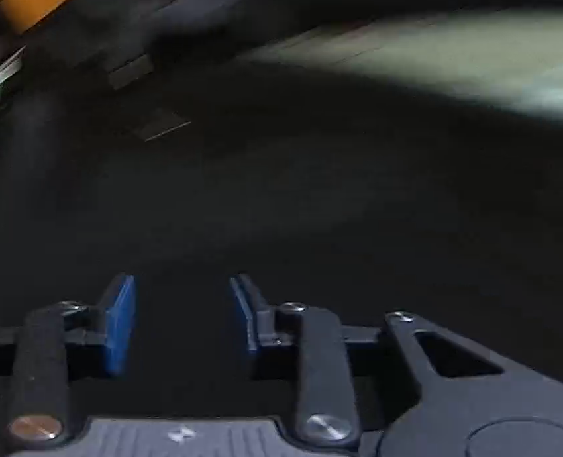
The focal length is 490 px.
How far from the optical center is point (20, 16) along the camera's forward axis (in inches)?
50.50

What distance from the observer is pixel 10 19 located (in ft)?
4.119

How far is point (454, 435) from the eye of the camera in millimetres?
61

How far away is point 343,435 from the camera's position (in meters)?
0.062
